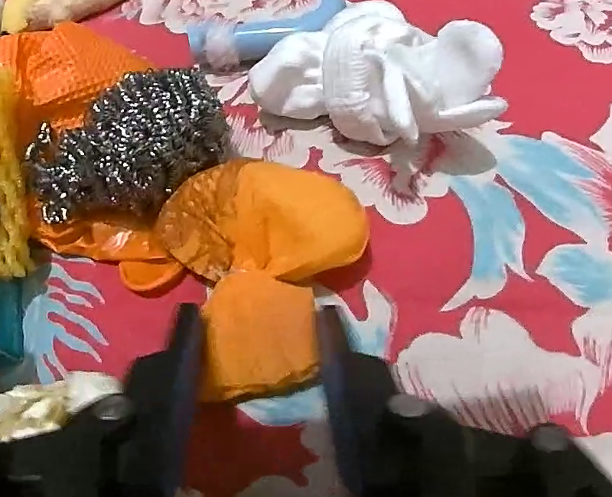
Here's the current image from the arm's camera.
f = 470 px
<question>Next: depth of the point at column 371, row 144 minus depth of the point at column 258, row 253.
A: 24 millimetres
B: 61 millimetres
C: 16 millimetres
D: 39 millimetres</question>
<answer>D</answer>
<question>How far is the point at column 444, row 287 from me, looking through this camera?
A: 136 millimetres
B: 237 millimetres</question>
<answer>A</answer>
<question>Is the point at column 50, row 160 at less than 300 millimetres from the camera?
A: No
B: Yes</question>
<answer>B</answer>
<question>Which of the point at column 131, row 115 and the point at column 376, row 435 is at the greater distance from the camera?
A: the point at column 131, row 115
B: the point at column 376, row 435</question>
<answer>A</answer>
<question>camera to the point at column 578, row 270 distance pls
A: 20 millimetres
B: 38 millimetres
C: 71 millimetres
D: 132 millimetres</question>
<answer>D</answer>
